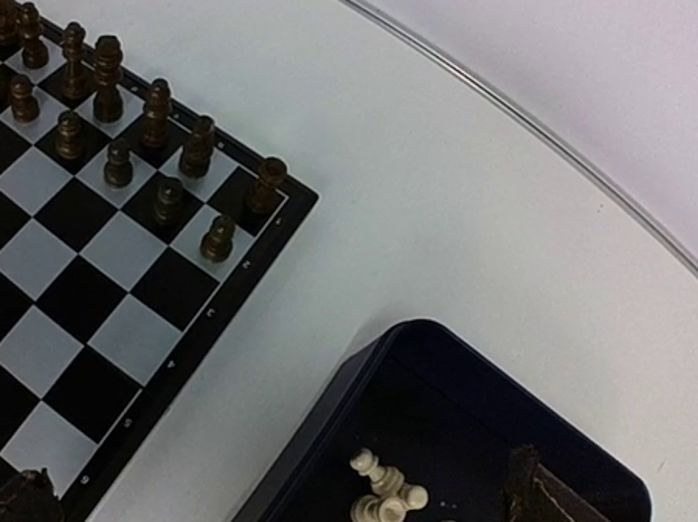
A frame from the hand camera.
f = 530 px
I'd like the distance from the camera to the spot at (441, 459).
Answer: About 26.9 cm.
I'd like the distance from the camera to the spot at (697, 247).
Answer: About 47.2 cm.
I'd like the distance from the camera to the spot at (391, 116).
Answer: About 36.7 cm.
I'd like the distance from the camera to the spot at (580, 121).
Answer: About 44.5 cm.
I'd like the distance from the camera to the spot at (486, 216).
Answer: About 35.9 cm.
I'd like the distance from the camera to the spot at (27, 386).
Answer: About 19.6 cm.
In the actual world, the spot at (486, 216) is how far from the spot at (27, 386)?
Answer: About 29.6 cm.
